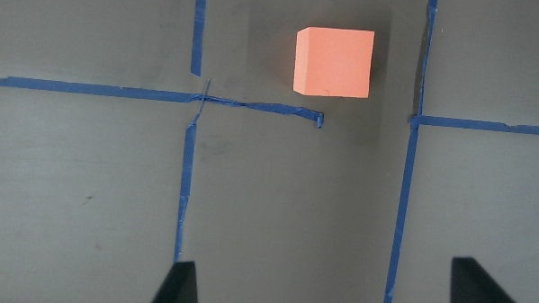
State whether the orange block appears left or right of the gripper. Tell me briefly.
Right, as far as I can tell.
Distance the end effector must still advance to come level with the orange block (inches)? Tell me briefly.
Approximately 8.7 inches.
To center the gripper's aim on the orange block, which vertical direction in the camera picture? Answer in a sentence.
Move the hand up.
